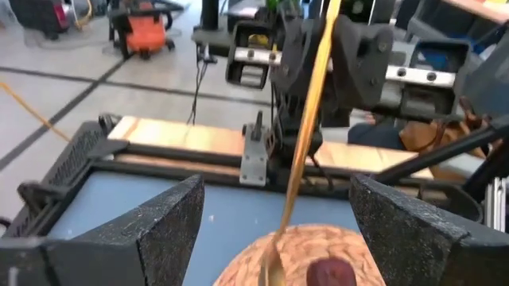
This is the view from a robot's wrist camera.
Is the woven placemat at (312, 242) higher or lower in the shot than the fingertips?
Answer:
lower
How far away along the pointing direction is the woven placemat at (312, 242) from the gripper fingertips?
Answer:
23.8 cm
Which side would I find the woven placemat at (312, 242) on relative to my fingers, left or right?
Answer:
right
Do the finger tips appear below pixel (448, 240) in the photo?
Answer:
no
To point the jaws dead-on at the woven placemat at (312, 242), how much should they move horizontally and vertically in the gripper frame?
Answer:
right: 7.8 cm / down: 23.2 cm
